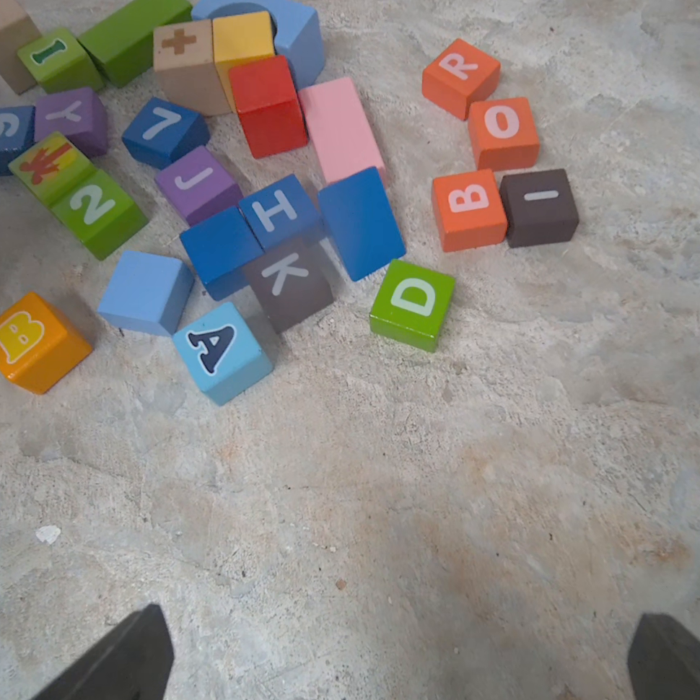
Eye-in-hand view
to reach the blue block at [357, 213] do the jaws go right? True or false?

False

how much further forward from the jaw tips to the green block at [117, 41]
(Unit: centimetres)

25.6

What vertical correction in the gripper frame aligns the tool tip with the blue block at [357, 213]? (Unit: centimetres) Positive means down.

-4.4

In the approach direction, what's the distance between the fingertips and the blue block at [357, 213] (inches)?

6.4

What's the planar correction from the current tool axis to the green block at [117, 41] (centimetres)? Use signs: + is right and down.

[-16.1, -11.5]

